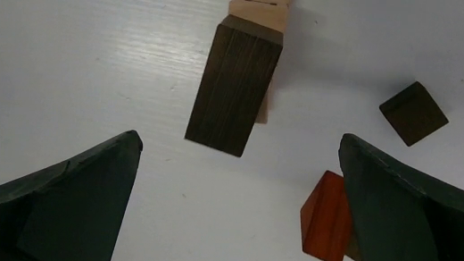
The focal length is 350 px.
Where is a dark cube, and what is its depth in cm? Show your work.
Pixel: (413, 113)
Edge pixels: (399, 92), (427, 135)
Span in the image = √((427 - 399)² + (135 - 92)²) = 51 px
Physical span ≈ 3.3 cm
Distance = focal length × physical span / span in the image = 350 × 3.3 / 51 = 22.6 cm
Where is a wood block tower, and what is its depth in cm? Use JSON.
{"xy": [244, 64], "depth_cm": 15.4}
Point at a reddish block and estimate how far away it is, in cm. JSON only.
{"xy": [326, 218], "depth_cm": 24.2}
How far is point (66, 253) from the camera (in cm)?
9.3
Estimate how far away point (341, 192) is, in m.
0.251
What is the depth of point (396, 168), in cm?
10.3
